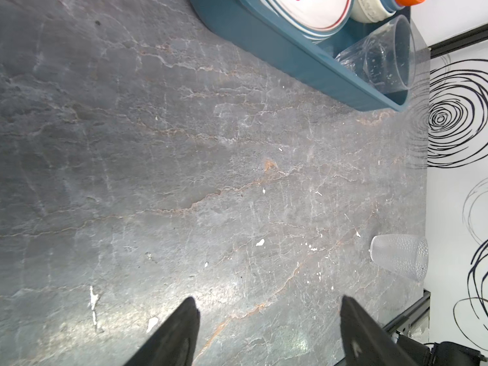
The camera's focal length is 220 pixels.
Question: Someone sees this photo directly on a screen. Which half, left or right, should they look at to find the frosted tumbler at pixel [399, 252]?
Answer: Right

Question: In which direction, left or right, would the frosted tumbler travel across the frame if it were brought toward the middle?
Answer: Left

